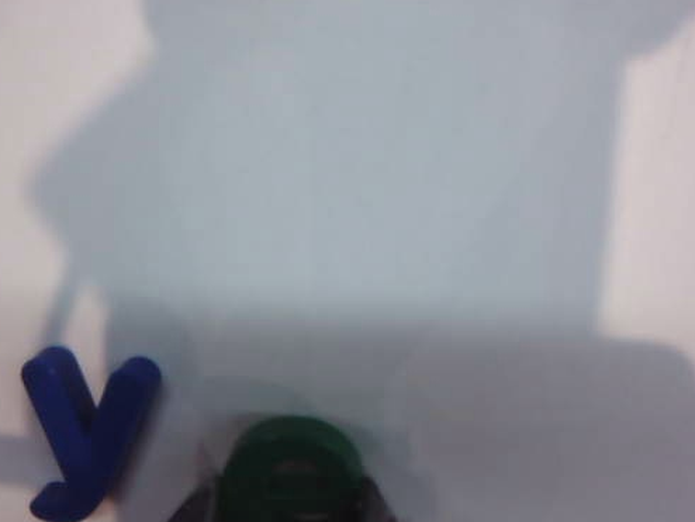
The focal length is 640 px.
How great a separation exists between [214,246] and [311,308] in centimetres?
1.9

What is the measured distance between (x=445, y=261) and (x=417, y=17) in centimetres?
3.6

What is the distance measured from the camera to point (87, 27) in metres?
0.097

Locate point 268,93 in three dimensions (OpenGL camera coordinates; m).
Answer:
(-0.012, 0.025, -0.095)

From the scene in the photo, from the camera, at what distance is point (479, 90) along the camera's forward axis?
0.091 meters

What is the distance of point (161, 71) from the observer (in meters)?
0.097

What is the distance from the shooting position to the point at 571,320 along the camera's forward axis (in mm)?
98

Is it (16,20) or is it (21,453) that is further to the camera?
(21,453)

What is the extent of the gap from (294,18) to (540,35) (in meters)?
0.035

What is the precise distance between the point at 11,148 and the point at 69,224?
0.050ft

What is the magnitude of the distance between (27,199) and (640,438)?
4.17 inches

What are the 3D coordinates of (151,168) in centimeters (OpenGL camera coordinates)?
(-3.1, 1.5, -10.1)

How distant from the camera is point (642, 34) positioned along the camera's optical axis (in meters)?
0.085

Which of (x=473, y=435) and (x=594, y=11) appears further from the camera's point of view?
(x=473, y=435)

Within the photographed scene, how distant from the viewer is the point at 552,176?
3.64 inches

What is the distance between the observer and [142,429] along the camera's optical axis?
115 mm

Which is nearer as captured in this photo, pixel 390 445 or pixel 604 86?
pixel 604 86

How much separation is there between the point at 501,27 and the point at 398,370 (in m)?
0.054

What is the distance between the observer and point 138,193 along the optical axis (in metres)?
0.103

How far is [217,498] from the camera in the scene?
96mm

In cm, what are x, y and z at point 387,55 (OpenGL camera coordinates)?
(0.6, 3.0, -9.1)
